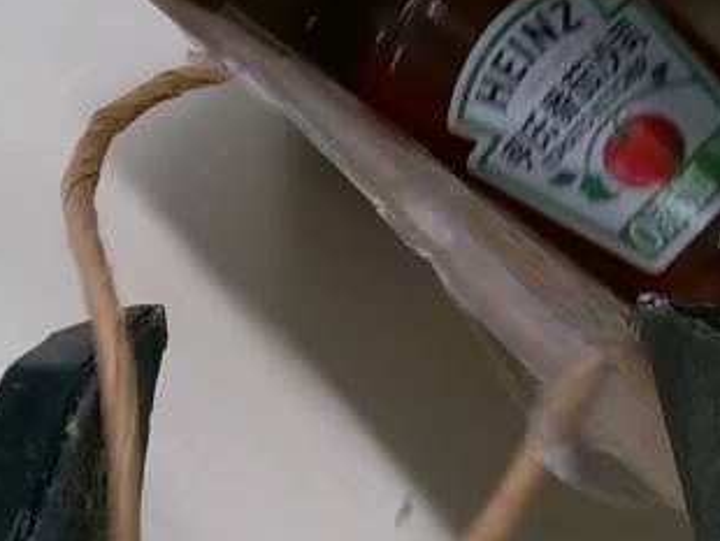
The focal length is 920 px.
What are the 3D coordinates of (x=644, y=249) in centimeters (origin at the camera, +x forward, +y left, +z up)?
(17.4, -5.3, 0.4)

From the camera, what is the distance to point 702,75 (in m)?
0.177

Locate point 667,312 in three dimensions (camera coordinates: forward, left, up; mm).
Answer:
(96, -32, -4)

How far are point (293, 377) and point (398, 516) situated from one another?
3.7cm

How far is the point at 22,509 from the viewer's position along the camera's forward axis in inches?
2.52

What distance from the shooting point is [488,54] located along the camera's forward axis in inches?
6.89

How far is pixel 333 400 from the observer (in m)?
0.194

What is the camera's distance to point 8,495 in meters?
0.065

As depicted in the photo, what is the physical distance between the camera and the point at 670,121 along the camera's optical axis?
0.571 feet

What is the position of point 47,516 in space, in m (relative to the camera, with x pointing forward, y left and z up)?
(0.065, 0.023, -0.018)

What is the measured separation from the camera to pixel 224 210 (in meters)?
0.214

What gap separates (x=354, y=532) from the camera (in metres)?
0.172

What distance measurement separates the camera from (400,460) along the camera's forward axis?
0.187 m
